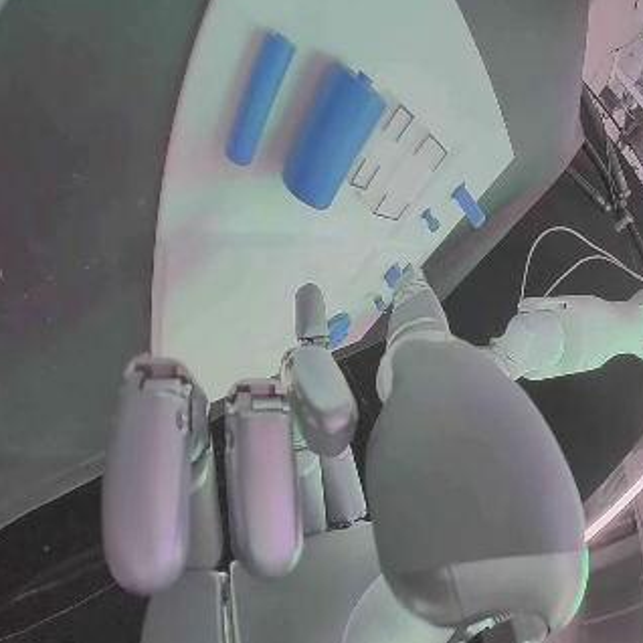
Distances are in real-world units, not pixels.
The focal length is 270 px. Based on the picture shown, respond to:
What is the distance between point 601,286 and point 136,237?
101.4 centimetres

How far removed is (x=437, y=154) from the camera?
0.193 metres

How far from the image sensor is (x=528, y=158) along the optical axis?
332mm

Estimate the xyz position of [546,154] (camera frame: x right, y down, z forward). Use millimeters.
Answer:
(397, -267, 359)

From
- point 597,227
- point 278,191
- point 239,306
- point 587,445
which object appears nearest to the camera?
point 278,191

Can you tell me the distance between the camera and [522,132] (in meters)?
0.262

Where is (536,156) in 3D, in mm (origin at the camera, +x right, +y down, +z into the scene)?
(355, -245, 345)

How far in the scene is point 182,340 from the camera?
219 millimetres

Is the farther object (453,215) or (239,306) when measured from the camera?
(453,215)

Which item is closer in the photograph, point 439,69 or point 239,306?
point 439,69

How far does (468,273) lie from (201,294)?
2.551 ft

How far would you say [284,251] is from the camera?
8.57 inches

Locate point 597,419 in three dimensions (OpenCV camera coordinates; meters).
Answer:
(1.055, 0.275, 0.659)

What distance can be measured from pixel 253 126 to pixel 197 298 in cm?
11.6

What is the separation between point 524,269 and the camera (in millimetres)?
650

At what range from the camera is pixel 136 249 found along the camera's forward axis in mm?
140

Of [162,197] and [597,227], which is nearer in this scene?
[162,197]

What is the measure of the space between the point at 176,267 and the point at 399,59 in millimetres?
170

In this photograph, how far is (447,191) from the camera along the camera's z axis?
27.9 centimetres

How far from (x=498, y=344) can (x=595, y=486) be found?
1008 mm

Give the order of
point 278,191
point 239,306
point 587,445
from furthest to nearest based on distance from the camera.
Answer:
point 587,445, point 239,306, point 278,191

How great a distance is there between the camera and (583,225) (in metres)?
0.517

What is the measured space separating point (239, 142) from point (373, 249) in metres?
0.201
